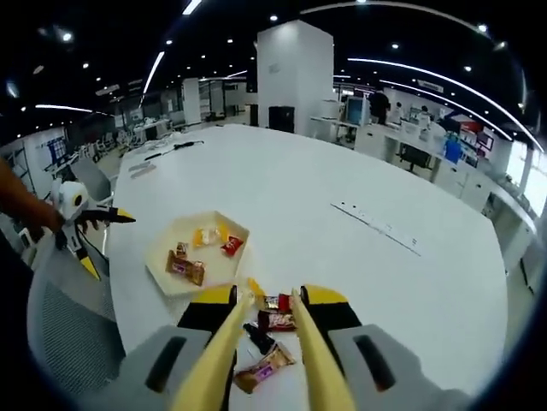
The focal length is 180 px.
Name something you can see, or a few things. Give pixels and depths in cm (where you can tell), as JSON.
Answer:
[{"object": "flush power strip", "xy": [377, 227], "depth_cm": 39.8}, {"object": "grey mesh chair", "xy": [60, 330]}, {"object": "cream hexagonal tray", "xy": [158, 257], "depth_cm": 30.8}]

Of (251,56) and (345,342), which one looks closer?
(345,342)

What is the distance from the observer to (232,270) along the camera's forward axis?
0.303m

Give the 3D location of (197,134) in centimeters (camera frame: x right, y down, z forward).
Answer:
(-66.7, -67.3, 144.9)

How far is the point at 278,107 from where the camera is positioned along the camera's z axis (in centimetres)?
255.1

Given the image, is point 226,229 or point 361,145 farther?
point 361,145

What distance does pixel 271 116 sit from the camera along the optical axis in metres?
2.671

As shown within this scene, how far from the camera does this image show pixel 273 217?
43.9 centimetres

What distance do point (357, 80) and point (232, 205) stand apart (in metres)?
7.167

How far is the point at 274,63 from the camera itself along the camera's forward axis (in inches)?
94.31

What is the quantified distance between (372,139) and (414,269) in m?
2.129

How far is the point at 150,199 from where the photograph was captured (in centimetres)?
51.5

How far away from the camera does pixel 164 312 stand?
0.224m

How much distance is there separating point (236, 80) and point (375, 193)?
707.9 centimetres

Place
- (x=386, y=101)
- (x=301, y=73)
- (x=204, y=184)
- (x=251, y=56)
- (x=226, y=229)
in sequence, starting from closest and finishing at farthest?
(x=226, y=229), (x=204, y=184), (x=301, y=73), (x=386, y=101), (x=251, y=56)

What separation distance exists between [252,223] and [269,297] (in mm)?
202

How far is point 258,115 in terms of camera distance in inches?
126.43

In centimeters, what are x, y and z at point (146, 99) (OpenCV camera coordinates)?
(-426.5, -373.1, 427.8)
